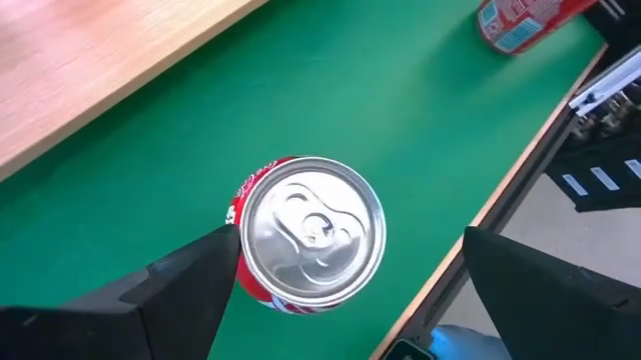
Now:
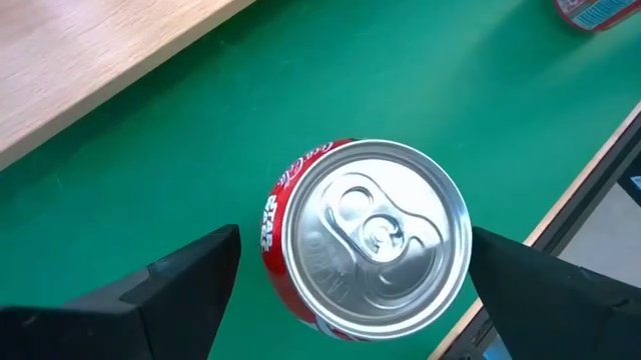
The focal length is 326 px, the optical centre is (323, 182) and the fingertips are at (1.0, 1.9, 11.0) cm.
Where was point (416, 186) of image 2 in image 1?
[343, 190]
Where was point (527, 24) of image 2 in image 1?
[460, 48]
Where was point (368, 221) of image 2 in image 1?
[305, 219]
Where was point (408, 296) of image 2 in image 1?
[339, 274]
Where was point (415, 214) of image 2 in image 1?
[342, 211]
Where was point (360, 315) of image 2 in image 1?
[304, 291]
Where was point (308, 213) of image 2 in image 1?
[260, 216]
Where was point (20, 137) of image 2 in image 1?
[9, 159]
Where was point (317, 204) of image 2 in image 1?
[266, 209]
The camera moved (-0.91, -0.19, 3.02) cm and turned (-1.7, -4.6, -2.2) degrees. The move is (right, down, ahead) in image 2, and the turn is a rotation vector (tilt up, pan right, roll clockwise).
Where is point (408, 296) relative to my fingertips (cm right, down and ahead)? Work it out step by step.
In image 1: (339, 274)
Lens distortion: small
Without the rotation = (339, 274) rotated by (1.7, 4.6, 2.2) degrees = (362, 265)
Disparity in x = 362 − 408 = -46 px
Pixels from centre = 362 − 323 = 39 px
Depth = (focal length × move right − pixels from centre × move ahead) / disparity = (326 × (-0.91) − 39 × 3.02) / (-46) = (-296.66 − 117.78) / (-46) = -414.44 / (-46) = 9.0 cm
Right of the camera = (x − centre x) × depth / focal length = (408 − 323) × 9.0 / 326 = 2.3 cm
Down from the camera = (y − centre y) × depth / focal length = (296 − 182) × 9.0 / 326 = 3.1 cm
Offset = (right, down, depth) − fingertips = (2.3, 3.1, 9.0) − (1.0, 1.9, 11.0) = (1.3, 1.2, -2.0) cm
Would the fingertips close on that exact spot? yes
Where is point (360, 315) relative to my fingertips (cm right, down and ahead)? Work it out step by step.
In image 1: (304, 291)
Lens distortion: small
Without the rotation = (304, 291) rotated by (1.7, 4.6, 2.2) degrees = (326, 280)
Disparity in y = 280 − 315 = -35 px
Pixels from centre = 280 − 182 = 98 px
Depth = (focal length × move down − pixels from centre × move ahead) / disparity = (326 × (-0.19) − 98 × 3.02) / (-35) = (-61.94 − 295.96) / (-35) = -357.9 / (-35) = 10.2 cm
Right of the camera = (x − centre x) × depth / focal length = (360 − 323) × 10.2 / 326 = 1.2 cm
Down from the camera = (y − centre y) × depth / focal length = (315 − 182) × 10.2 / 326 = 4.2 cm
Offset = (right, down, depth) − fingertips = (1.2, 4.2, 10.2) − (1.0, 1.9, 11.0) = (0.2, 2.3, -0.8) cm
Would the fingertips close on that exact spot? no
